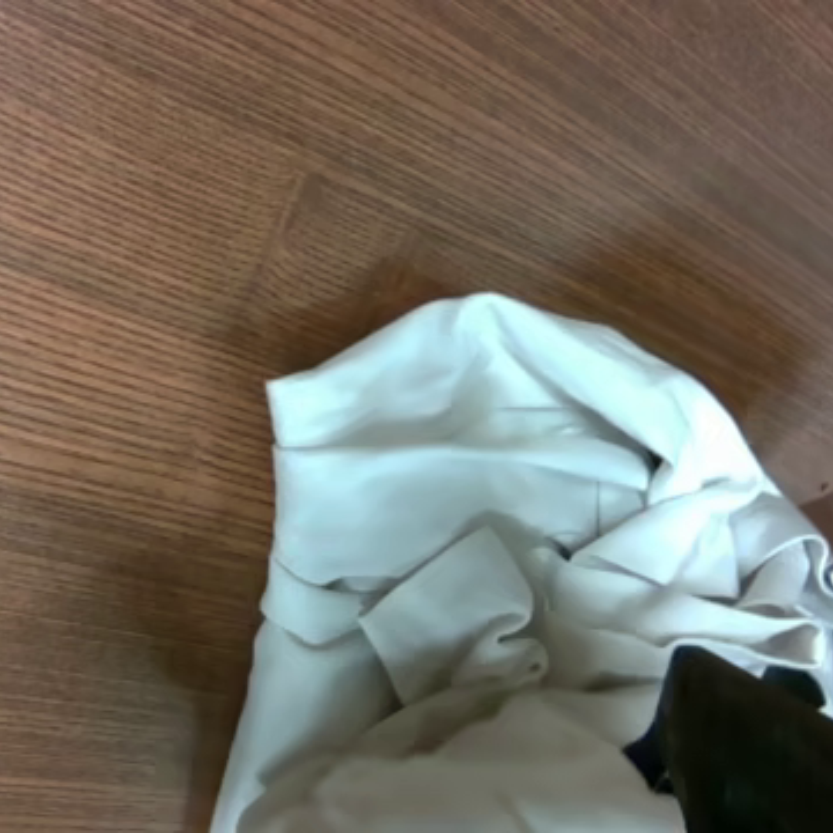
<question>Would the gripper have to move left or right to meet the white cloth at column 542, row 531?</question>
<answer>For the white cloth at column 542, row 531, it's right.</answer>
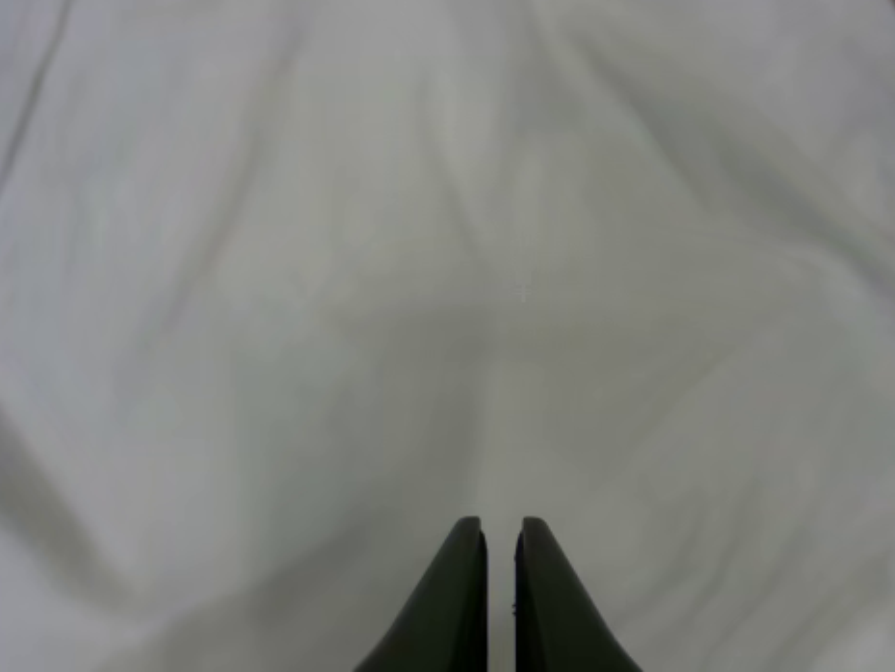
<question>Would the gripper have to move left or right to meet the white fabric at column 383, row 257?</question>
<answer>For the white fabric at column 383, row 257, it's left.</answer>
